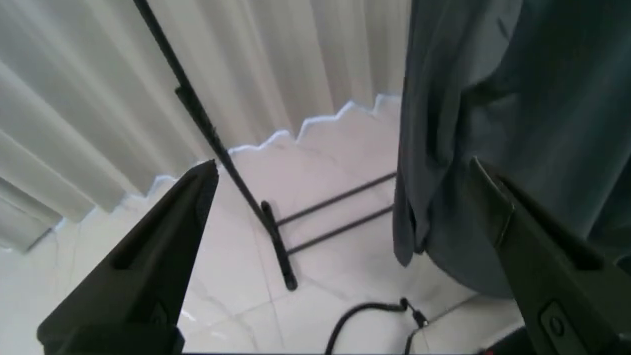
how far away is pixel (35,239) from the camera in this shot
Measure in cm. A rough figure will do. 147
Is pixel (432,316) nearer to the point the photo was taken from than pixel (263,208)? Yep
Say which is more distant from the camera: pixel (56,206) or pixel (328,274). pixel (56,206)
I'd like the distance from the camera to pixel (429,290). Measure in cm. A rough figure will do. 106
